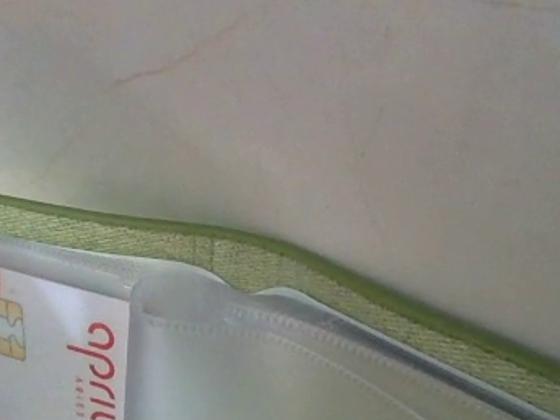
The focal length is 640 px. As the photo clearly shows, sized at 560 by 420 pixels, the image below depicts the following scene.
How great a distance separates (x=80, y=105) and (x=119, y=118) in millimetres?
14

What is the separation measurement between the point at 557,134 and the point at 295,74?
0.037 meters

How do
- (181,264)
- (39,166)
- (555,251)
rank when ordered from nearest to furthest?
1. (555,251)
2. (181,264)
3. (39,166)

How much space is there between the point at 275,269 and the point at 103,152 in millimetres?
53

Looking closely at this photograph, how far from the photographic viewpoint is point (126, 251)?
97 millimetres

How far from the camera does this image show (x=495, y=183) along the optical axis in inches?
2.81

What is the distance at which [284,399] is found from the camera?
9.3 cm

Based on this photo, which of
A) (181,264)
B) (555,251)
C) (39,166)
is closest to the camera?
(555,251)

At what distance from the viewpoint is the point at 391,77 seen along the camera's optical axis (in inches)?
3.10

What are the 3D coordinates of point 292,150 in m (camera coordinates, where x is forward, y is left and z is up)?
(0.093, -0.002, 0.008)

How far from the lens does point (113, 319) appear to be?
0.099 meters

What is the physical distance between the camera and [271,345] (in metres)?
0.092

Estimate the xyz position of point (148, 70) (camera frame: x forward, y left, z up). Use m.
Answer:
(0.113, 0.023, 0.024)

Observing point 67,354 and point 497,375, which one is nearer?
point 497,375

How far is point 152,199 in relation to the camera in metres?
0.120

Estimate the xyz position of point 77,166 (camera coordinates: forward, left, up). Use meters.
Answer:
(0.138, 0.043, 0.009)

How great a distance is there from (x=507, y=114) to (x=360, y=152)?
0.020m

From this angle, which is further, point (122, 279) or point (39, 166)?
point (39, 166)

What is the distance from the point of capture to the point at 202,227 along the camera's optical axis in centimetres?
9.9

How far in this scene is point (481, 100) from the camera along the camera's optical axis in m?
0.071

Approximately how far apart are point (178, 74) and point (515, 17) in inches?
2.26

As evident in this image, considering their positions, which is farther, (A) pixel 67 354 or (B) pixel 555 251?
(A) pixel 67 354

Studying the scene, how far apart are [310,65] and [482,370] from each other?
0.148ft
